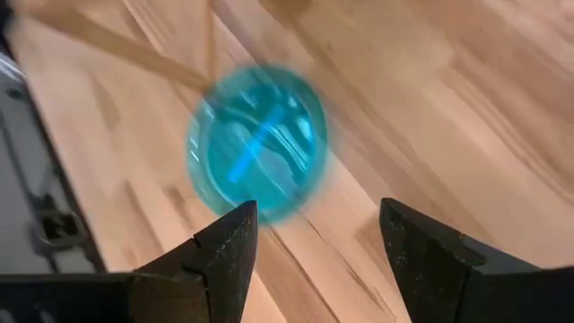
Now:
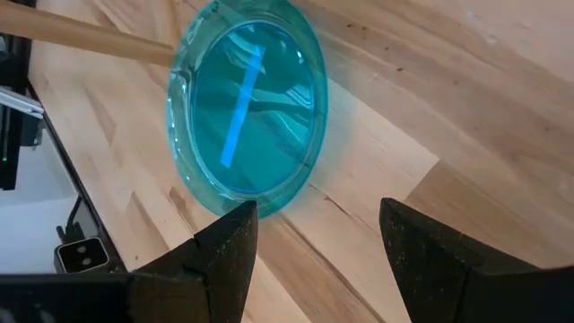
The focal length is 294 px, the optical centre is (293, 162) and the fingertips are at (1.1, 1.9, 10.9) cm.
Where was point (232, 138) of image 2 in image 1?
[242, 163]
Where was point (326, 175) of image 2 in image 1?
[311, 207]
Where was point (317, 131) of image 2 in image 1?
[311, 178]
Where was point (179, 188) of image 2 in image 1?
[181, 188]
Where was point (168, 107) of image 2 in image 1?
[194, 128]
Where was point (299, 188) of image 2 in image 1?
[290, 212]
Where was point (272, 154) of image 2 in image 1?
[273, 184]
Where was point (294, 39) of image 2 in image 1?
[307, 111]
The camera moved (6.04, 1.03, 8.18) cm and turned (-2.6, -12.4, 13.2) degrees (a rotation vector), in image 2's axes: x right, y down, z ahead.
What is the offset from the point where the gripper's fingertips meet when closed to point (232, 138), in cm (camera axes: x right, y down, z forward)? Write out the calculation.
Match in image 1: (242, 163)
Lens distortion: small
Without the rotation = (242, 163) rotated by (2.6, 12.4, -13.2) degrees = (306, 154)
Shift in x = 306 - 232 = 74 px
Pixels from centre = 306 - 293 = 13 px
Depth = (focal length * move right - pixels from centre * move ahead) / shift = (294 * 6.04 - 13 * 8.18) / 74 = (1775.76 - 106.34) / 74 = 1669.42 / 74 = 22.6 cm
Right of the camera = (x - centre x) * depth / focal length = (232 - 293) * 22.6 / 294 = -4.7 cm
Down from the camera = (y - centre y) * depth / focal length = (138 - 162) * 22.6 / 294 = -1.8 cm
From the fingertips = (right, down, depth) - fingertips = (-4.7, -1.8, 22.6) - (1.1, 1.9, 10.9) = (-5.8, -3.7, 11.7) cm
Would closing now pinch that exact spot? no
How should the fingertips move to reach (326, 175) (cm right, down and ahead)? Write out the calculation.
Match in image 1: (311, 207)
Lens distortion: small
Without the rotation = (311, 207) rotated by (2.6, 12.4, -13.2) degrees = (385, 182)
Shift in x = 385 - 326 = 59 px
Pixels from centre = 385 - 293 = 92 px
Depth = (focal length * move right - pixels from centre * move ahead) / shift = (294 * 6.04 - 92 * 8.18) / 59 = (1775.76 - 752.56) / 59 = 1023.2 / 59 = 17.3 cm
Right of the camera = (x - centre x) * depth / focal length = (326 - 293) * 17.3 / 294 = 1.9 cm
Down from the camera = (y - centre y) * depth / focal length = (175 - 162) * 17.3 / 294 = 0.8 cm
From the fingertips = (right, down, depth) - fingertips = (1.9, 0.8, 17.3) - (1.1, 1.9, 10.9) = (0.8, -1.1, 6.4) cm
Would closing now pinch that exact spot? no
